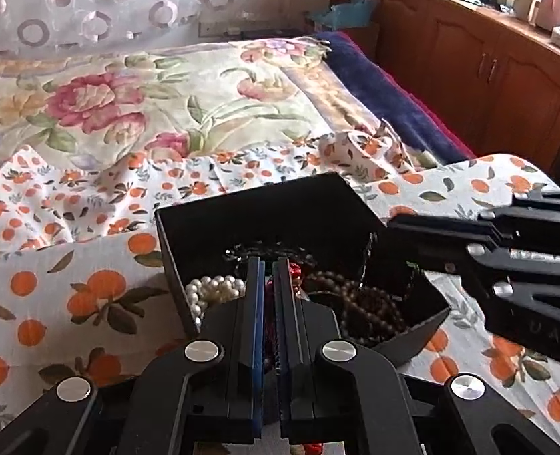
Can you tell how far the spot at pixel x=532, y=101 is from the camera? Roughly is fine. Don't use digits. Answer: One hundred sixteen centimetres
Let me know the depth of the spot at pixel x=552, y=127. Roughly is fine. Don't use digits. Answer: One hundred twelve centimetres
which of the spot at pixel x=356, y=224 and the spot at pixel x=439, y=92 does the camera see from farther away Answer: The spot at pixel x=439, y=92
For this image, is the camera closer to the spot at pixel x=346, y=154 or not, when compared with the spot at pixel x=83, y=67? True or false? Answer: True
Need depth of the spot at pixel x=367, y=313 from the camera. Roughly is fine. Don't use digits. Answer: Twenty-four centimetres
